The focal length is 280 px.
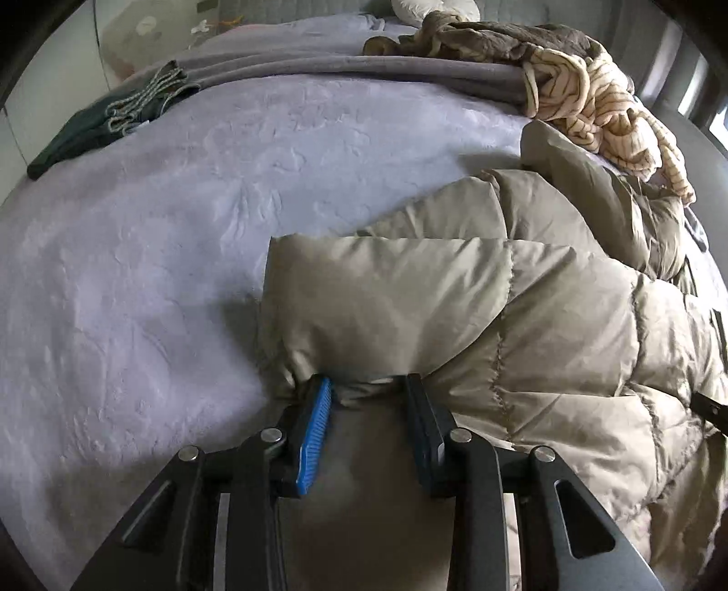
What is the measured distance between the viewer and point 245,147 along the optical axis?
0.19 m

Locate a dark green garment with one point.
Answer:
(105,122)

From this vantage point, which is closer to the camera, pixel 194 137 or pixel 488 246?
pixel 488 246

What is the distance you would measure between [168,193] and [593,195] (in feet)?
1.01

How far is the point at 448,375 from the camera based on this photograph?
9.6 centimetres

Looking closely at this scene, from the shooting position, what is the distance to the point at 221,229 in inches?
5.85

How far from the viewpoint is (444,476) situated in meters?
0.06

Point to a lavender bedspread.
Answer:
(181, 227)

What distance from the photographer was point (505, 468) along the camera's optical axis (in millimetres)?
63

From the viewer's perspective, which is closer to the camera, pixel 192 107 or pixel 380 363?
pixel 380 363

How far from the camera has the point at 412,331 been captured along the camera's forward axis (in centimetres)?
9.6

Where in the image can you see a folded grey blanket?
(343, 65)

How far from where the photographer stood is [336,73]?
319 mm

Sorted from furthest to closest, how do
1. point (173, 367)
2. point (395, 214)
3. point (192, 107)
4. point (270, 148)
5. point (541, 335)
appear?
point (192, 107), point (270, 148), point (395, 214), point (173, 367), point (541, 335)

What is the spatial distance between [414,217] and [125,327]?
16.8cm

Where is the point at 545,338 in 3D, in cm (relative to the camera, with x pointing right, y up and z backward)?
(6.6, -1.0, -8.9)

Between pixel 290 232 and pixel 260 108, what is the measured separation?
0.686ft

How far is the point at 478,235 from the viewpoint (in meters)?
0.12

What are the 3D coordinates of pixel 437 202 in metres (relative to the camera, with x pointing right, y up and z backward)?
(0.038, 0.059, -0.140)

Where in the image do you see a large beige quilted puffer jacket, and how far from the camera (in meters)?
(523, 318), 0.093 meters

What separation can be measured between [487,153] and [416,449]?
0.866ft
